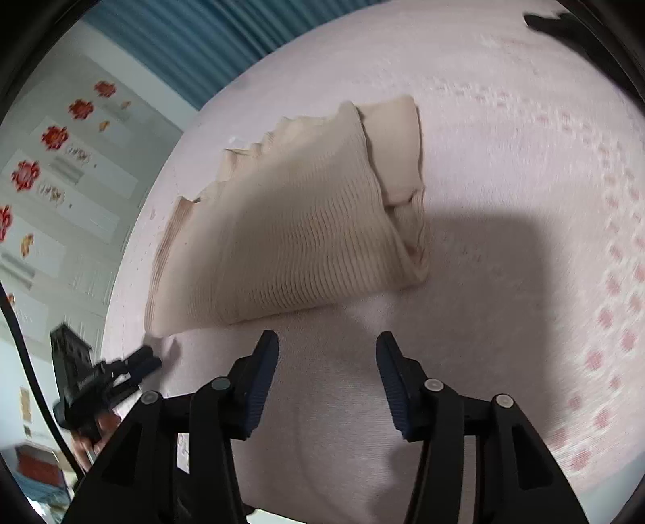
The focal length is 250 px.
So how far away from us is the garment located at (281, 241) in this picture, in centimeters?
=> About 18.5 cm
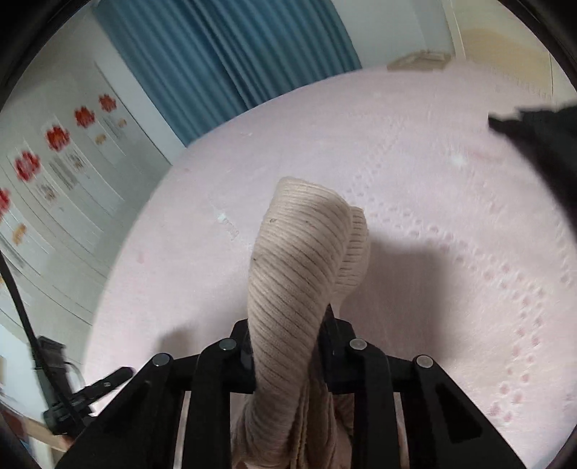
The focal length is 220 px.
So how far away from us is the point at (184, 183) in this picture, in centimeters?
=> About 82.0 cm
